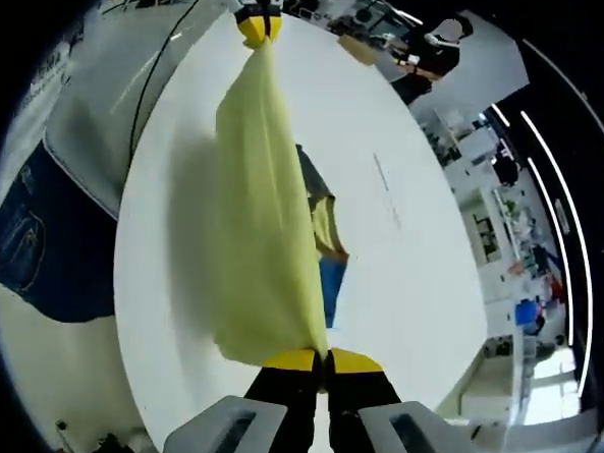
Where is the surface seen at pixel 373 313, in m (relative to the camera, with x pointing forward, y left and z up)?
(0.353, -0.128, -0.156)

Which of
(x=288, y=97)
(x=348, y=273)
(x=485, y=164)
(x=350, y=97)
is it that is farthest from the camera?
(x=485, y=164)

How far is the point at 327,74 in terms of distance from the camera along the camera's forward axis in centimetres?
68.8

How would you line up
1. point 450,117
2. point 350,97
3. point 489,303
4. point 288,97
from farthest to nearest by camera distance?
1. point 450,117
2. point 489,303
3. point 350,97
4. point 288,97

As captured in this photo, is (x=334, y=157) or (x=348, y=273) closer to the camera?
(x=348, y=273)

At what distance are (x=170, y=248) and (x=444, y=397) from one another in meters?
0.734

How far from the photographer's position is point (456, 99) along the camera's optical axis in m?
1.952

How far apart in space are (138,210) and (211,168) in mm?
130

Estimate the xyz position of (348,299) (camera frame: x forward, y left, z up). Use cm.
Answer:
(33.9, -7.7, -12.2)

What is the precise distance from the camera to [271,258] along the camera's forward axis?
5.02 inches

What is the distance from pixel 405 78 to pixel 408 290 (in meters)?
1.564

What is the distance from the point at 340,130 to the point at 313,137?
122mm

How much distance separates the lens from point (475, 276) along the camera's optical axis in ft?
2.287

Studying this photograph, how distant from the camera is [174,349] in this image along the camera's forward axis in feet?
0.629

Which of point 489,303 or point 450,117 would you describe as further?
point 450,117

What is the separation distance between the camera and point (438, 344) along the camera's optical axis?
0.418 m

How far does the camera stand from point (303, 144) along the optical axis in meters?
0.435

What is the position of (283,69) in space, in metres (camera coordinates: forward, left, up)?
(0.551, 0.068, 0.498)

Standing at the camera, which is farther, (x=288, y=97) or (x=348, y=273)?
(x=288, y=97)

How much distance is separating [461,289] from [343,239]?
0.553 meters

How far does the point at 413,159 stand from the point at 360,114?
0.273 metres

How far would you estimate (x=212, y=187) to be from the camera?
0.984ft

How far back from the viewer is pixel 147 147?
0.876ft
